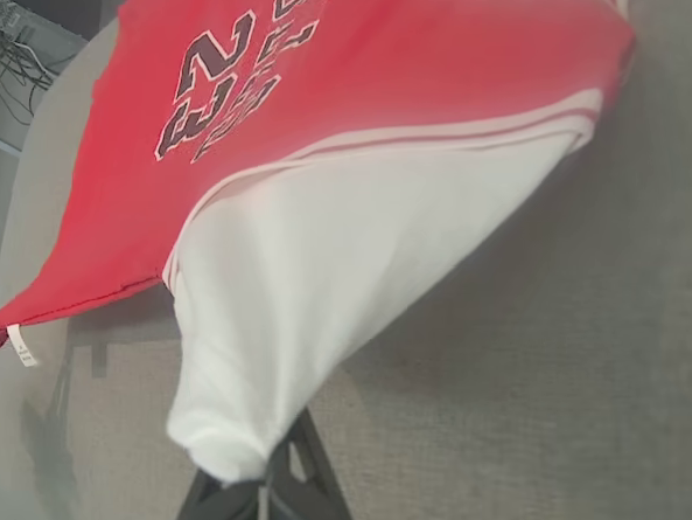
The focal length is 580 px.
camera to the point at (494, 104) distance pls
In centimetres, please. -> 18.8 centimetres
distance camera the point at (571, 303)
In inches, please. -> 7.5 inches
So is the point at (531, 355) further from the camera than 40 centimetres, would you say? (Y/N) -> N
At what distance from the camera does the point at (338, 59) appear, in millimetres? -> 261 millimetres
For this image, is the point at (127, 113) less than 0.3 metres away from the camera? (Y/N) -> N
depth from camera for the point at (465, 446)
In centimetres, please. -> 20.1 centimetres
